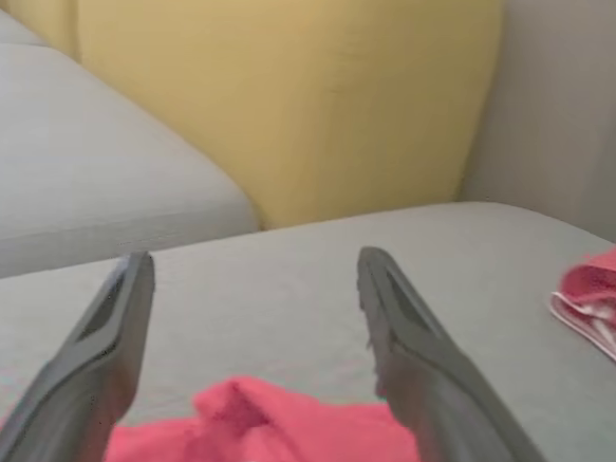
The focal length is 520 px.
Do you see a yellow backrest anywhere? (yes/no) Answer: yes
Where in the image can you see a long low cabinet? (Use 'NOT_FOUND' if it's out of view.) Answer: NOT_FOUND
